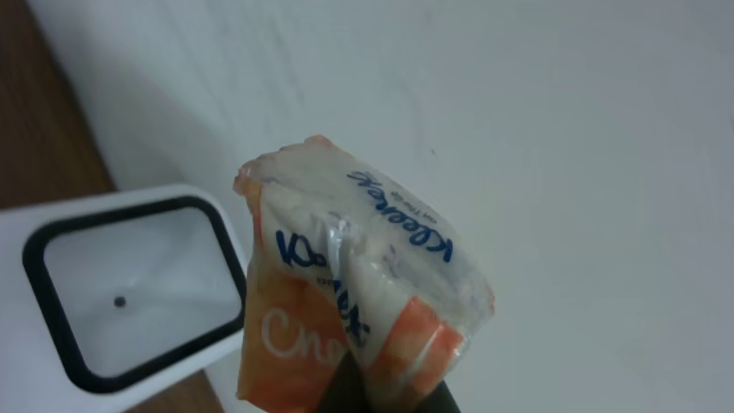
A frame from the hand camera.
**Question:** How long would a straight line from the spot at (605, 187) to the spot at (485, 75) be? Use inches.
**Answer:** The vector from the spot at (605, 187) to the spot at (485, 75) has a length of 3.5 inches.

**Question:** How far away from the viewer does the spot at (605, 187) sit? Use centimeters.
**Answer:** The spot at (605, 187) lies at roughly 22.5 centimeters from the camera.

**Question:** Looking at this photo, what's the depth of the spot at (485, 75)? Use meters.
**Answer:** The distance from the camera to the spot at (485, 75) is 0.227 meters.

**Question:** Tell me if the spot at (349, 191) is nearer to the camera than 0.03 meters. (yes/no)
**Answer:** No.

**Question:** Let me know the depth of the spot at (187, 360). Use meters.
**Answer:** Measured from the camera, the spot at (187, 360) is 0.203 meters away.

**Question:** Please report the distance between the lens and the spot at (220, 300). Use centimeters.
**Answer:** The distance from the camera to the spot at (220, 300) is 22.5 centimeters.

